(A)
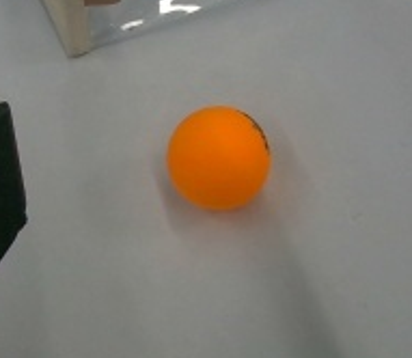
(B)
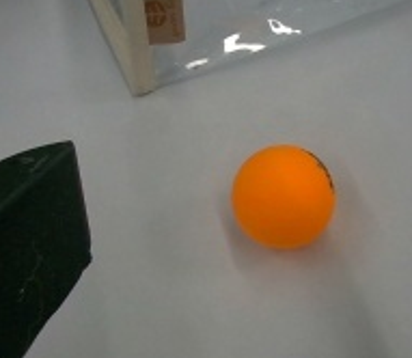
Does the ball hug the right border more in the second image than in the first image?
yes
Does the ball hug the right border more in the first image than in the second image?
no
